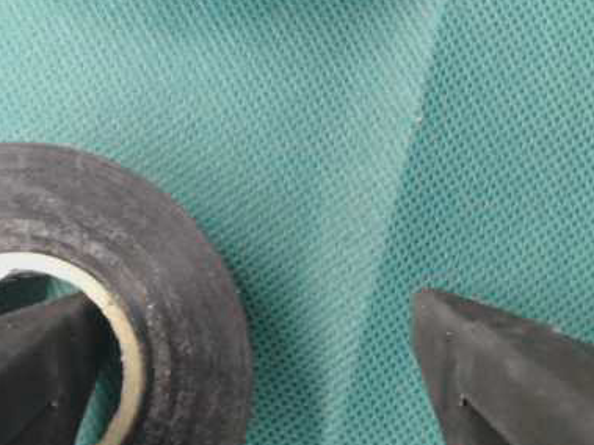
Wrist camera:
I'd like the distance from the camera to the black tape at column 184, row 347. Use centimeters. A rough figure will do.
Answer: 15 cm.
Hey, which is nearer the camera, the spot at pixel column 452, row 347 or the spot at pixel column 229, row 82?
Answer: That's the spot at pixel column 452, row 347.
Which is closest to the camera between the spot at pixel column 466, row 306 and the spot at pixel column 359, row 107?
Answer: It's the spot at pixel column 466, row 306.
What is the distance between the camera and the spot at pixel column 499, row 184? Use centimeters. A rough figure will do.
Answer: 17 cm from the camera.
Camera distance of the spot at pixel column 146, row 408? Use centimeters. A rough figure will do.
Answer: 15 cm.
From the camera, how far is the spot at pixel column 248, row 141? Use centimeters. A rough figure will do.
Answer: Around 17 cm.
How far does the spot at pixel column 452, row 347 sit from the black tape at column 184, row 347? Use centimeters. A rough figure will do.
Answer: That's roughly 4 cm.
